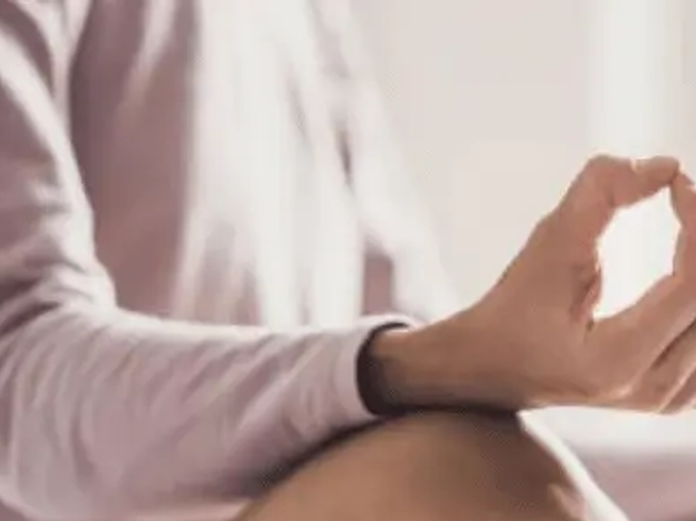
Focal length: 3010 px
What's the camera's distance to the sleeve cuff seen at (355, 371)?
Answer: 1369 mm
